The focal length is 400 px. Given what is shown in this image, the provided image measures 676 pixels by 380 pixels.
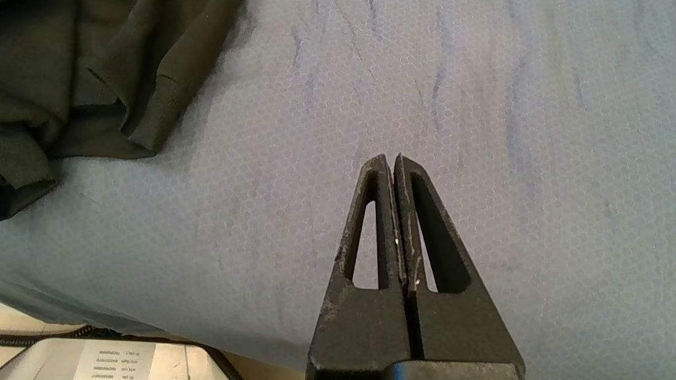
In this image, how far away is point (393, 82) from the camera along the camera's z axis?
13.05 inches

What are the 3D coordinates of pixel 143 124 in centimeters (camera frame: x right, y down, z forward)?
(-15.1, -5.1, 31.5)

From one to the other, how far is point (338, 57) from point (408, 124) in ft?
0.285

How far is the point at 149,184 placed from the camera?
322 mm

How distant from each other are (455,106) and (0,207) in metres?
0.359

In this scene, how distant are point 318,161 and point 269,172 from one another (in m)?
0.039

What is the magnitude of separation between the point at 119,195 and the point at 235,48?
15.8cm

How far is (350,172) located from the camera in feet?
1.023

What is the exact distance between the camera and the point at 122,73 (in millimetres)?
313

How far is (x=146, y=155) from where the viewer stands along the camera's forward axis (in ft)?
1.054

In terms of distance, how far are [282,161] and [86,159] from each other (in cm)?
15.9

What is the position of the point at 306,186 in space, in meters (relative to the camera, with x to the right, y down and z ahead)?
(-0.024, -0.003, 0.311)

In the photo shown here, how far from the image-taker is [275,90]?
1.109 feet

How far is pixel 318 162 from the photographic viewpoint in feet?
1.031

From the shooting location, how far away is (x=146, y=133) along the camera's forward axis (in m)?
0.312

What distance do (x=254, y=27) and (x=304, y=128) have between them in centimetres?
11.8

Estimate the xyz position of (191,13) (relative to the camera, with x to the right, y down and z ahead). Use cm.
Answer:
(-13.1, -15.9, 35.7)

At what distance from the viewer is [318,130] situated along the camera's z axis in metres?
0.323
